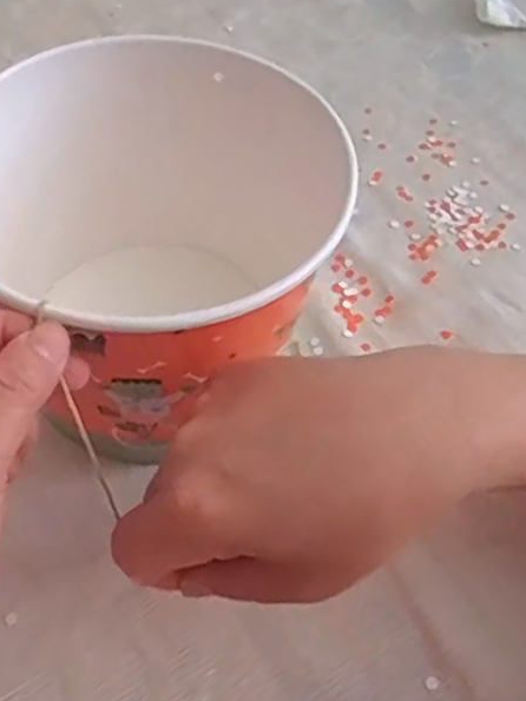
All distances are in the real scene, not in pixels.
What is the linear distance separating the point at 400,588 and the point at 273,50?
0.392 m

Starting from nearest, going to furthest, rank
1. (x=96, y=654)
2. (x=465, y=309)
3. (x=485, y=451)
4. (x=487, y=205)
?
(x=485, y=451) < (x=96, y=654) < (x=465, y=309) < (x=487, y=205)

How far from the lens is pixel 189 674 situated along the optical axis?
0.323 metres

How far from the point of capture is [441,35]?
575 millimetres

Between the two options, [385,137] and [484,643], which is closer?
[484,643]

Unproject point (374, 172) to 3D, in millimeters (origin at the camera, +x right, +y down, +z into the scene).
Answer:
(71, -115, 488)

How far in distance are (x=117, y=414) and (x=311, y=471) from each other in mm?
115

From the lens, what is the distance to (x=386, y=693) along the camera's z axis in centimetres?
32.7

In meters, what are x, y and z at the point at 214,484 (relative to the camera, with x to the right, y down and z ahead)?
(-0.015, 0.039, 0.230)

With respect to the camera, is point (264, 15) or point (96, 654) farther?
point (264, 15)

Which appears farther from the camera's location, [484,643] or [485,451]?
[484,643]

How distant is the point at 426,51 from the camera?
22.22 inches

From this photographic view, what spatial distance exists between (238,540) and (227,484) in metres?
0.016

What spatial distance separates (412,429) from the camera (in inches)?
9.01

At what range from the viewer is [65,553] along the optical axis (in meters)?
0.341

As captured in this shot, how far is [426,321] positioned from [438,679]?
0.563ft

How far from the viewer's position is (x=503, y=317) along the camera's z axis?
1.378ft

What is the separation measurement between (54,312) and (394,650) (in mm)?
200

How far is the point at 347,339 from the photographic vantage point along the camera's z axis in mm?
412

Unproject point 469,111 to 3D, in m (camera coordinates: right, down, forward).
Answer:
(0.144, -0.168, 0.534)

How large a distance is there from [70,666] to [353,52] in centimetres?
44.4

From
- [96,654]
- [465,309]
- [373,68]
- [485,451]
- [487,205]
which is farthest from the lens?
[373,68]

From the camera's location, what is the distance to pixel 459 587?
0.347m
